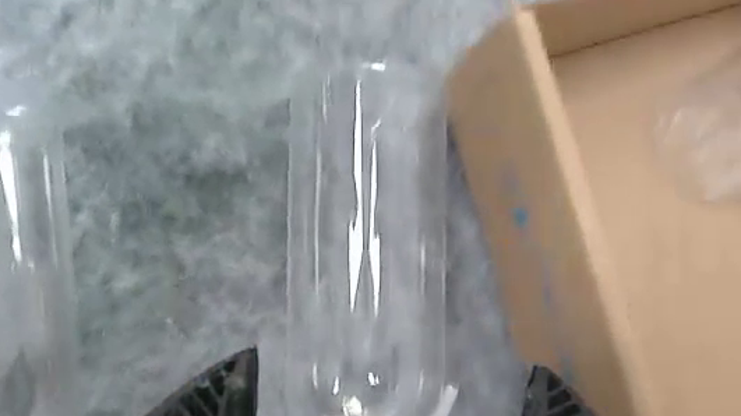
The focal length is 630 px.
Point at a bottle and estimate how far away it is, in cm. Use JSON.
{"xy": [366, 205], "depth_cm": 20.2}
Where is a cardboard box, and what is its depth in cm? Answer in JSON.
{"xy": [632, 282], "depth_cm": 22.1}
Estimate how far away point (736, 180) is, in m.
0.23
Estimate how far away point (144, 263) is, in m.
0.19
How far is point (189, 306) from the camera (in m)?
0.19
